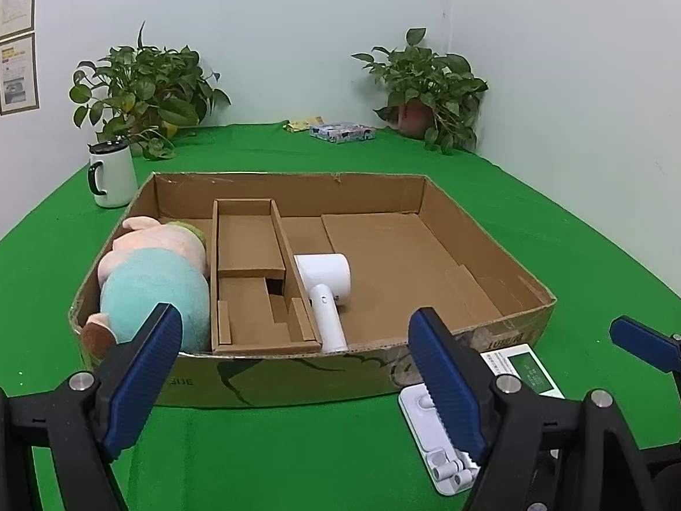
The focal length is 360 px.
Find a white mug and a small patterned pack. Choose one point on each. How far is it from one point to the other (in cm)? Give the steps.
White mug: pixel (112, 176), depth ≈ 58.2 cm
Small patterned pack: pixel (341, 132), depth ≈ 107.0 cm
Offset in the image plane ≈ 50.5 cm
Depth offset = 107.0 − 58.2 = 48.8 cm
Distance = √(offset in the image plane² + depth offset²) = √(50.5² + 48.8²) = 70.2 cm
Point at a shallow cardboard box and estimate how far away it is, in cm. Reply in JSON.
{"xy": [292, 382], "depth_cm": 24.8}
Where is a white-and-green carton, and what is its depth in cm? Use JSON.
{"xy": [530, 370], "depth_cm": 24.2}
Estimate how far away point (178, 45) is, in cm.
115.2
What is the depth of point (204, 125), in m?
1.28
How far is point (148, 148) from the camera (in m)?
0.94
